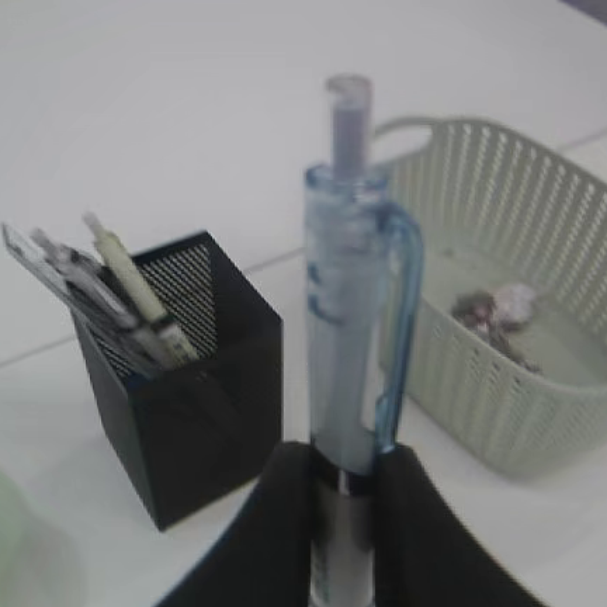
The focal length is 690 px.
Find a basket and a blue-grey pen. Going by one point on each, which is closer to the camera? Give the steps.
Basket: at (506, 211), depth ≈ 47.0 cm
Blue-grey pen: at (356, 231), depth ≈ 8.9 cm
Compare the depths: 8.9 < 47.0
Answer: blue-grey pen
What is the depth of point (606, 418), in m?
0.328
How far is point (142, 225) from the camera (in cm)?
50.1
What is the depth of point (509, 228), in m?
0.473
